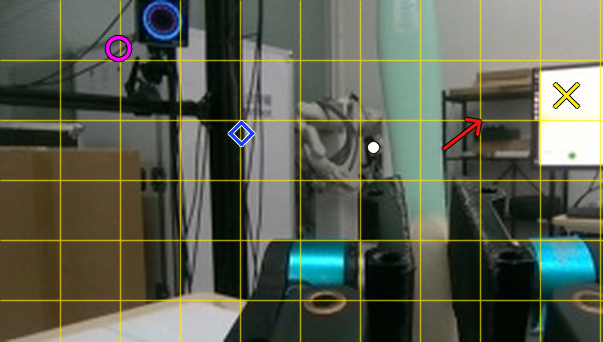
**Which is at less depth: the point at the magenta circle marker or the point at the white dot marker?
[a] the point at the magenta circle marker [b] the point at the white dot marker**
[a] the point at the magenta circle marker

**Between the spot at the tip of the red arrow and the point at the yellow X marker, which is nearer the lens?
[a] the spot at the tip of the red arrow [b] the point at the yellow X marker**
[b] the point at the yellow X marker

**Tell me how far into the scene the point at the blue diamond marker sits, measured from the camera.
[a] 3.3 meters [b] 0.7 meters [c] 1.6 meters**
[c] 1.6 meters

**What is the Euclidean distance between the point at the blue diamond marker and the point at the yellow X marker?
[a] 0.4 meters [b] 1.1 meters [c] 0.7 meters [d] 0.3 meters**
[b] 1.1 meters

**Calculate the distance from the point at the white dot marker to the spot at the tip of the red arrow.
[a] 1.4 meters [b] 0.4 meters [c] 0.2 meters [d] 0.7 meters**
[d] 0.7 meters

